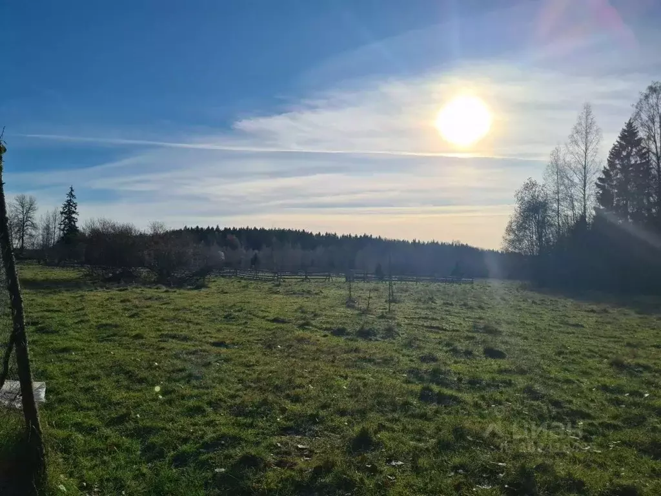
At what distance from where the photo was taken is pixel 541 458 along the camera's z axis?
6.17 meters

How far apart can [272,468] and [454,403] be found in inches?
166

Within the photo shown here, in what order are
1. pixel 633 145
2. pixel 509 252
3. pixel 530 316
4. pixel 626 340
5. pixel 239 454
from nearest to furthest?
pixel 239 454, pixel 626 340, pixel 530 316, pixel 633 145, pixel 509 252

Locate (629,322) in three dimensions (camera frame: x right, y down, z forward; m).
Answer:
(13.84, 3.46, 21.05)

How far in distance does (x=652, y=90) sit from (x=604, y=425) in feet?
128

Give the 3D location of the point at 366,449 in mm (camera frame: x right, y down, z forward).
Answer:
(521, 2924, 6605)

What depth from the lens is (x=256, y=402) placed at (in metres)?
8.38

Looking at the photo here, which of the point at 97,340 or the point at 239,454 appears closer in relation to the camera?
the point at 239,454

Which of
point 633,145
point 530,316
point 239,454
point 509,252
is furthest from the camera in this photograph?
point 509,252

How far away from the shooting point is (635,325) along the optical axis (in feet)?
65.7

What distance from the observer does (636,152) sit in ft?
138

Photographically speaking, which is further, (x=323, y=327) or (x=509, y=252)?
(x=509, y=252)

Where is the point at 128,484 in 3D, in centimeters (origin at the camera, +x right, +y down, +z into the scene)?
(-248, 290, 559)

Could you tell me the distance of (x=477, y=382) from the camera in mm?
10344

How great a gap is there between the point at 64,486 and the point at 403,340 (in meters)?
11.2

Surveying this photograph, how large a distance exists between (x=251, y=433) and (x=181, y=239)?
43767mm

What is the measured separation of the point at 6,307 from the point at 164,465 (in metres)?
2.84

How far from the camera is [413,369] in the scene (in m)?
11.3

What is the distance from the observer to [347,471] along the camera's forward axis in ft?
19.1

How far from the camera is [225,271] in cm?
4991

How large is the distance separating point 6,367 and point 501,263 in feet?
262

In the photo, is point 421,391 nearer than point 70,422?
No

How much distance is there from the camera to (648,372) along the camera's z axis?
11609 millimetres
